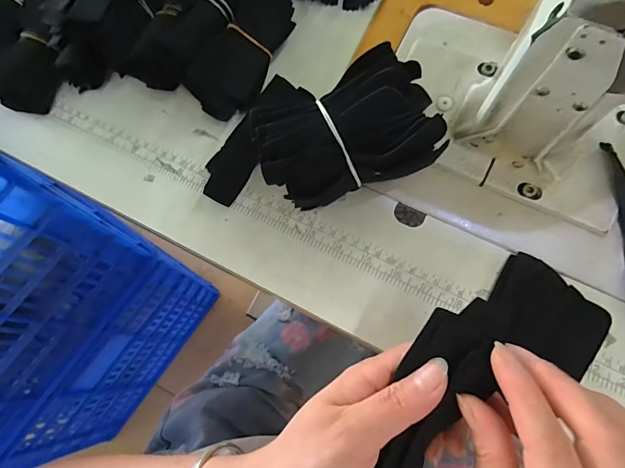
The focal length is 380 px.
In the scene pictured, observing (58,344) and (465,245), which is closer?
(465,245)

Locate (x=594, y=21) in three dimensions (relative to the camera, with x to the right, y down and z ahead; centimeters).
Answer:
(11.8, -8.9, 15.8)

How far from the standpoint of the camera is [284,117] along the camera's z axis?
0.871 feet

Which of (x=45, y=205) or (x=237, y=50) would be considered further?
(x=45, y=205)

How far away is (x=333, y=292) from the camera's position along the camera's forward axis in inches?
11.80

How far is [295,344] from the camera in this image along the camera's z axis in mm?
449

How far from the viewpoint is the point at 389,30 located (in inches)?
13.55

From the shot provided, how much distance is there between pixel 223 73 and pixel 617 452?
35.7 centimetres

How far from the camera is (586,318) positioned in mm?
268

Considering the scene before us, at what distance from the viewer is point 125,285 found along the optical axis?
2.200ft

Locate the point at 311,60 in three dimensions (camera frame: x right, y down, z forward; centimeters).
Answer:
(-0.1, -16.5, 36.4)

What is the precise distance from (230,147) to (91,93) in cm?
15.8

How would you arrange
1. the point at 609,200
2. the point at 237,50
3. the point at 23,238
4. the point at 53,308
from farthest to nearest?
1. the point at 53,308
2. the point at 23,238
3. the point at 237,50
4. the point at 609,200

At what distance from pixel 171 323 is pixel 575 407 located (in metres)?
0.889

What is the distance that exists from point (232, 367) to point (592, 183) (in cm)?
39.9

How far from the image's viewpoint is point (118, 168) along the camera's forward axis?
0.345 m

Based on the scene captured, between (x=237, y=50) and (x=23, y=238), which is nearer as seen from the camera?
(x=237, y=50)

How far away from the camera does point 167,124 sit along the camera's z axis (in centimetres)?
36.2

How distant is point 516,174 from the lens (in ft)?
0.971

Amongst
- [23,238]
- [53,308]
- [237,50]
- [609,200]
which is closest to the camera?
[609,200]

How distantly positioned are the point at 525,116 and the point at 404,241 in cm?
12.2

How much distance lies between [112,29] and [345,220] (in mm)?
258

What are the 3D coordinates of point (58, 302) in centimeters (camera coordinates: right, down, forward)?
(-37.6, 10.1, 57.4)
